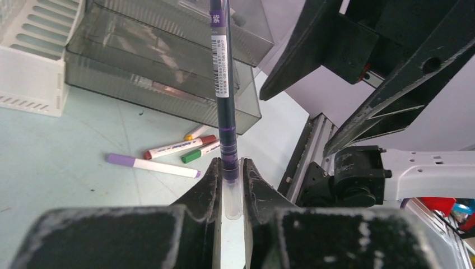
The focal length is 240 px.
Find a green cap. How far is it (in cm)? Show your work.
Position in the image: (193, 154)
Opposite edges: (182, 160), (200, 152)
Apparent span = √((200 - 182)² + (160 - 152)²) = 20 px
True span ≈ 3.1 cm
Distance = focal length × true span / apparent span = 240 × 3.1 / 20 = 37.2 cm
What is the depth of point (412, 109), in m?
0.171
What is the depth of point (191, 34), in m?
0.325
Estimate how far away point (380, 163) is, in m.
0.346
